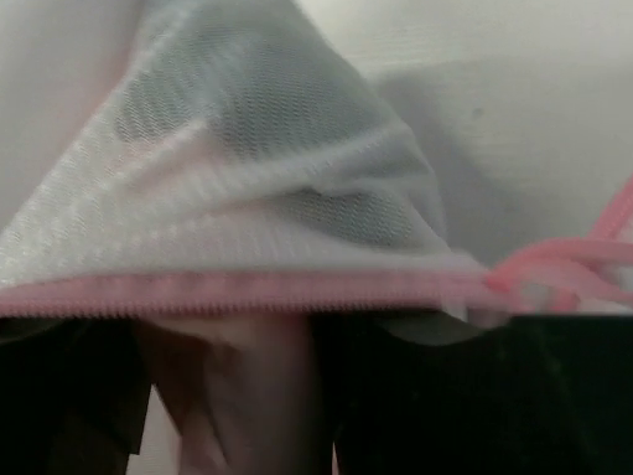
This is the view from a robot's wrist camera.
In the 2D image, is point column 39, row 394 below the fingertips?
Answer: yes
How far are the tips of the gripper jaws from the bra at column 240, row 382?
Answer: 62 millimeters
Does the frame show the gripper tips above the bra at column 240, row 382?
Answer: yes
